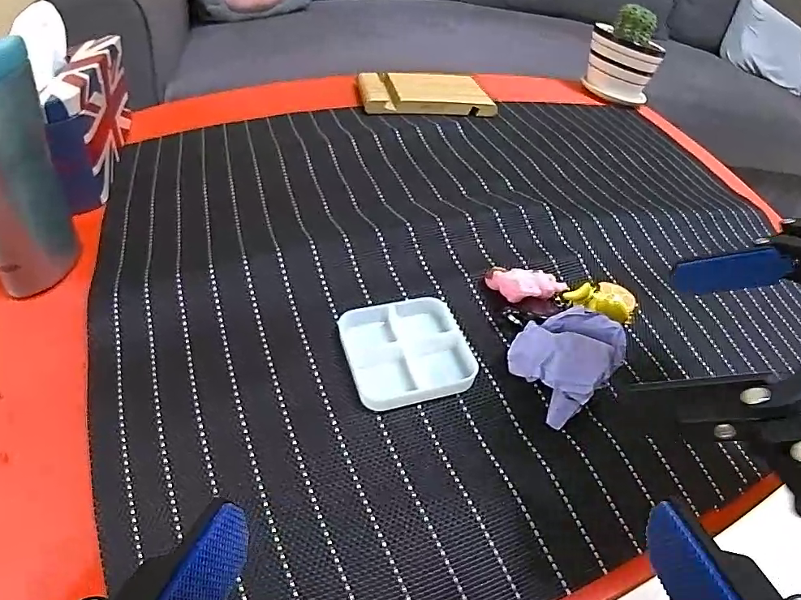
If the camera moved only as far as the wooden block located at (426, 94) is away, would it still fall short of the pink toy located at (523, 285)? no
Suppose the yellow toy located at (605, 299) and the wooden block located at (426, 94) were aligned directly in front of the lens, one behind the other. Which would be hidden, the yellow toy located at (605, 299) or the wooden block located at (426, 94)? the wooden block
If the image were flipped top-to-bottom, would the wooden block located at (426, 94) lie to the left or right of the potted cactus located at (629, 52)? left
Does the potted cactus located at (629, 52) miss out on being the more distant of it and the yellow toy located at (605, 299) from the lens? no
